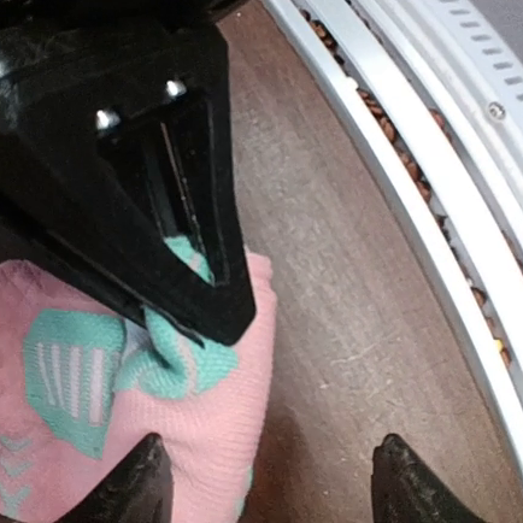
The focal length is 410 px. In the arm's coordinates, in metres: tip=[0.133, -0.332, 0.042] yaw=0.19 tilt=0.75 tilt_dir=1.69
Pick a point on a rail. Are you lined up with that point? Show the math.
Rail: pixel (450, 186)
Where the gripper would land, going straight down: (263, 436)
Offset right in the image ≈ 0.079 m
Offset up in the image ≈ 0.098 m
Image right, in the arm's axes = (cos(yaw), sin(yaw)) = (cos(0.19), sin(0.19)) = (0.982, 0.189)
Image up, in the arm's axes = (-sin(yaw), cos(yaw)) = (-0.189, 0.982)
Move = offset right × image right + offset up × image up = 0.079 × (0.982, 0.189) + 0.098 × (-0.189, 0.982) = (0.059, 0.111) m
Target = tip + move = (0.133, -0.332) + (0.059, 0.111) = (0.192, -0.221) m
Length of the move = √(0.059² + 0.111²) = 0.126 m
Lined up (within 0.02 m)? 0.126 ≥ 0.02, so no
